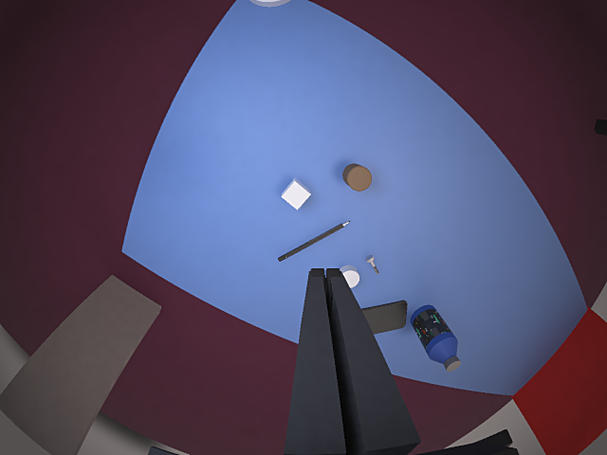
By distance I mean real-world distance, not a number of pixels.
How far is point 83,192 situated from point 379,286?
1756mm

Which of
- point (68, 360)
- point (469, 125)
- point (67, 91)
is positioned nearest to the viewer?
point (469, 125)

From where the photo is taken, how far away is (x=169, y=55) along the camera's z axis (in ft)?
3.15

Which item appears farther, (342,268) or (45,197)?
(45,197)

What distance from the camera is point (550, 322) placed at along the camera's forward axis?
567mm

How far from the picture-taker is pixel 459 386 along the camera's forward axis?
0.62 meters

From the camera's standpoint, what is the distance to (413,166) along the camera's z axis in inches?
15.07

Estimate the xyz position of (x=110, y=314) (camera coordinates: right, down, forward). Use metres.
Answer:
(-1.157, 0.520, 1.138)

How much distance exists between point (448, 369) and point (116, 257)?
1.79 meters

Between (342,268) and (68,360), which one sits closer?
(342,268)

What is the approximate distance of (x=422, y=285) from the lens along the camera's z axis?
464 mm

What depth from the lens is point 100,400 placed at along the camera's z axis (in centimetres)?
69.7

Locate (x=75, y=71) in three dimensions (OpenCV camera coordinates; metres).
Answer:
(-1.452, -0.993, 0.904)

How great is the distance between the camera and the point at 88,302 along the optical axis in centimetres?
108.0

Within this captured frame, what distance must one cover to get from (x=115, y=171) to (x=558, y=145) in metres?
3.02

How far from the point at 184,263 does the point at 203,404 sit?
2.33m

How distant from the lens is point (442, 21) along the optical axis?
2.977 feet
